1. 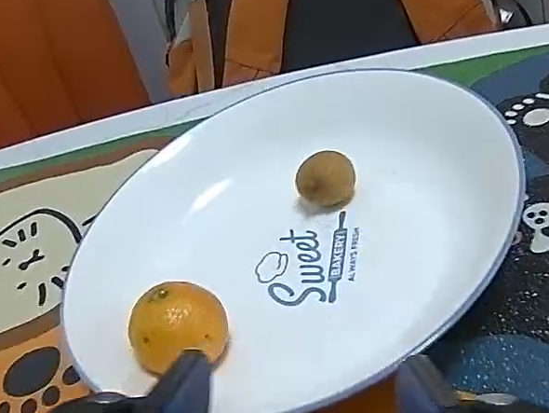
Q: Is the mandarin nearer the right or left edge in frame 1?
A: left
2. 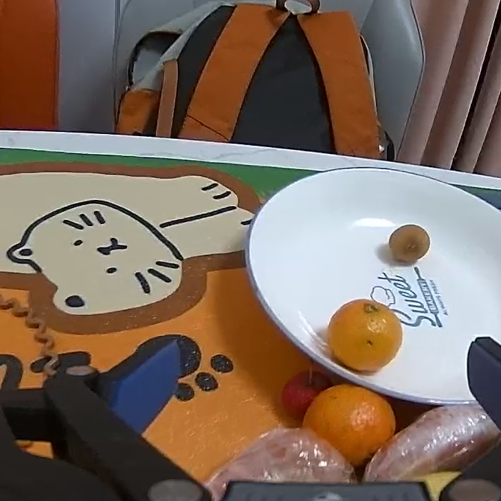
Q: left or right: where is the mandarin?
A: right
